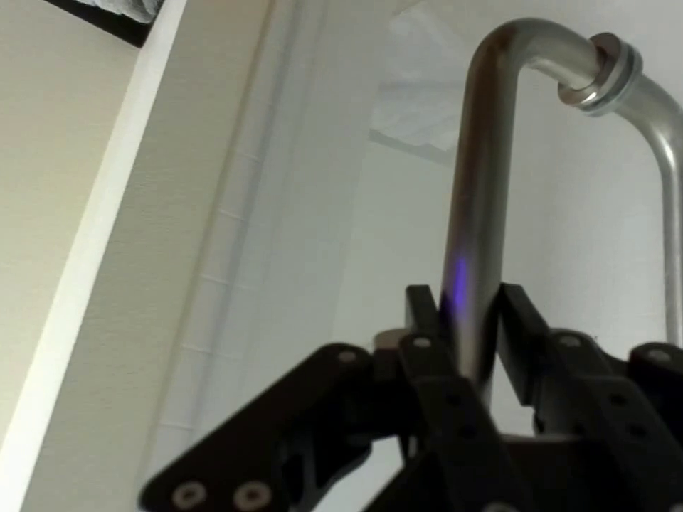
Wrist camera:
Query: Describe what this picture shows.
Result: A black robot gripper grasps a curved metal handle on a glass panel, with pale walls and light tiles in view.
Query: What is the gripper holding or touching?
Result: The gripper's jaws are closed around a silver metal bar.
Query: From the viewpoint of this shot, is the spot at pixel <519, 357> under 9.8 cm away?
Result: No.
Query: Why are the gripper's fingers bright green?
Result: They aren't green; they're black.
